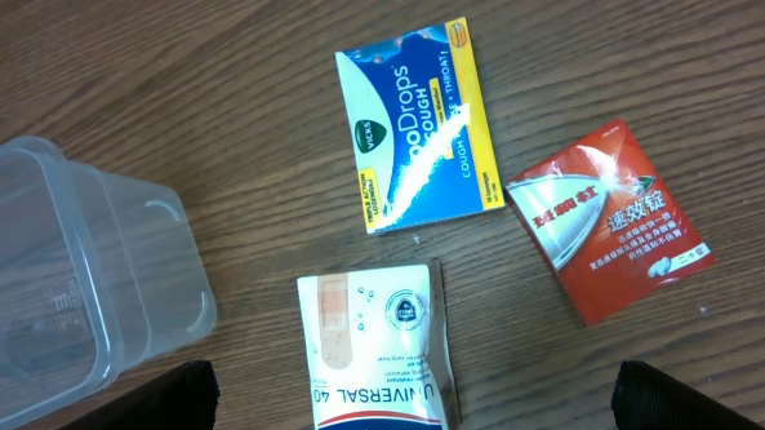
Prompt: Sideways distance, fingertips to the container at pixel (107, 302)? No need to be exact. Answer in a sentence.
Response: The arm's lateral step to align the jaws with the container at pixel (107, 302) is 15 cm left.

Prompt: What's the along-axis gap between the gripper tips and the container at pixel (107, 302)? No need to be exact. Answer in a sentence.
Response: The remaining forward travel before the fingers are even with the container at pixel (107, 302) is 10 cm.

